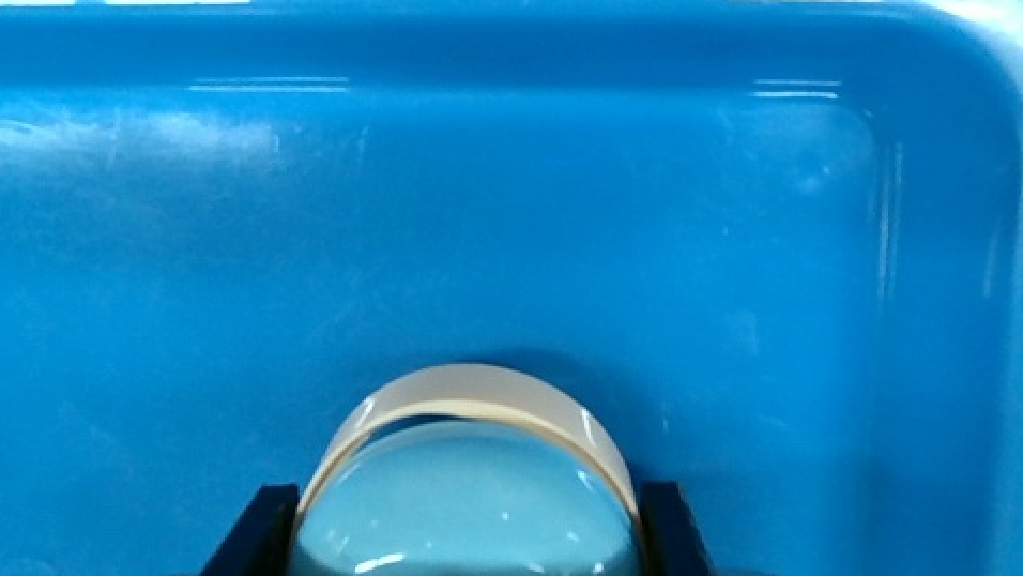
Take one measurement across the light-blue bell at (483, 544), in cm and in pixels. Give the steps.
Actual size ≈ 5.4 cm
Edges: (292, 544), (643, 544)
Apparent size = 643 − 292 = 351 px
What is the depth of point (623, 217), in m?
0.155
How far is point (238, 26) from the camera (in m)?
0.130
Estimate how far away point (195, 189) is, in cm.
16.2
